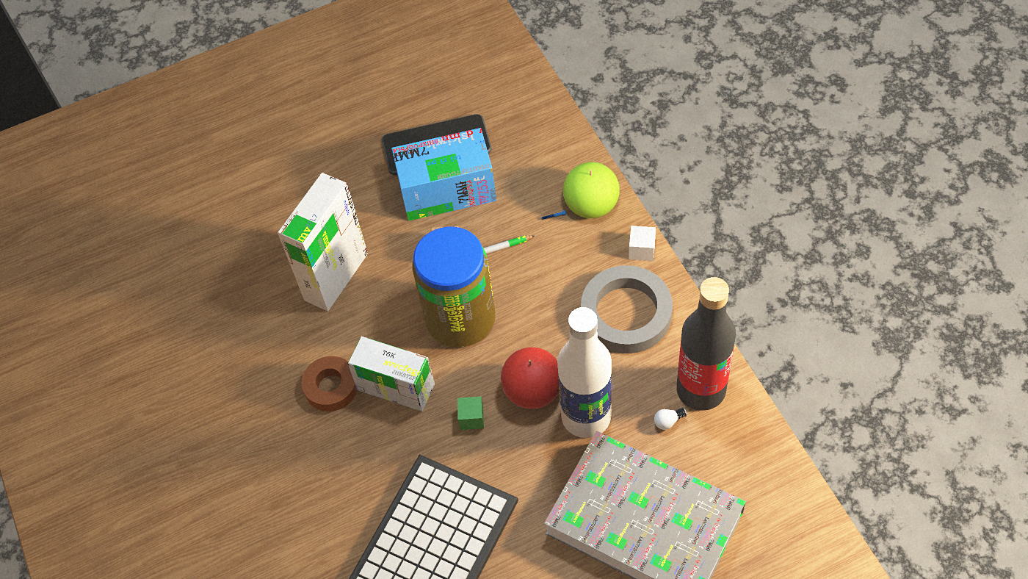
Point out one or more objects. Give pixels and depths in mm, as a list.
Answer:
- jar (454, 286): 1493 mm
- book (643, 514): 1451 mm

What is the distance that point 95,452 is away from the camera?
1.57 meters

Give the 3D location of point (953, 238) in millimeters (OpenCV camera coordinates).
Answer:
(873, -101, 2570)

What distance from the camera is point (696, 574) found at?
141.1 cm

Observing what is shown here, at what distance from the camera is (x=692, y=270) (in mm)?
2570

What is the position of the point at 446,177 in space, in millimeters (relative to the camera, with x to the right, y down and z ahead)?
(-87, -144, 1660)

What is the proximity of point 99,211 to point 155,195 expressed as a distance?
7.7 cm

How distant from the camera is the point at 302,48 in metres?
1.89

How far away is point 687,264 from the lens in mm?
2577

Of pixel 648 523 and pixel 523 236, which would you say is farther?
pixel 523 236

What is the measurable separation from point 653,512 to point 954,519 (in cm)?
103.7

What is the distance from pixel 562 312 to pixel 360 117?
42.8cm

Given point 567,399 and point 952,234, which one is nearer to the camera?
point 567,399

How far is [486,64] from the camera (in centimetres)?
185.2

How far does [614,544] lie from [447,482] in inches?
8.27

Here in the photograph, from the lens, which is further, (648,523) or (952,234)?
(952,234)

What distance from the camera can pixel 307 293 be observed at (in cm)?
164.0

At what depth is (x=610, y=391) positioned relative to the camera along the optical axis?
1.48 m
